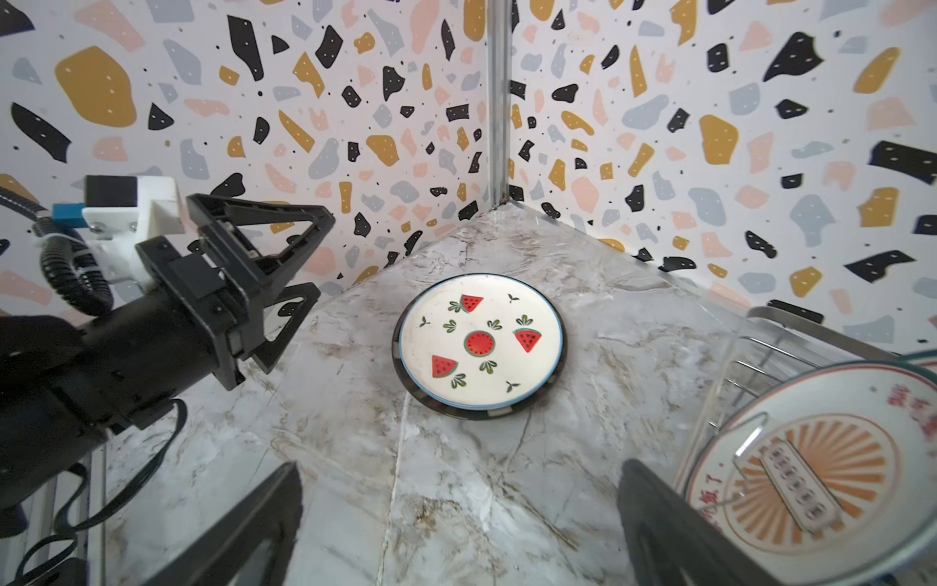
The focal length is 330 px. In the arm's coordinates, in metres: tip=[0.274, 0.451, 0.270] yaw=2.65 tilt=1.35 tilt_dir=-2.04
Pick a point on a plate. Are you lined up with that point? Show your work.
Plate: pixel (480, 341)
Where the gripper would land, going straight down: below the picture
Gap right in the picture ≈ 0.010 m
Gap up in the picture ≈ 0.248 m
Picture right, in the arm's axes = (cos(yaw), sin(yaw)) = (cos(2.65), sin(2.65)) = (-0.882, 0.472)
Picture up, in the arm's axes = (-sin(yaw), cos(yaw)) = (-0.472, -0.882)
Move = gap right × picture right + gap up × picture up = 0.010 × (-0.882, 0.472) + 0.248 × (-0.472, -0.882) = (-0.126, -0.214) m
New position = tip + move = (0.274, 0.451) + (-0.126, -0.214) = (0.148, 0.237) m
Distance to move = √((-0.126)² + (-0.214)²) = 0.248 m
Lined up (within 0.02 m)? 0.248 ≥ 0.02, so no
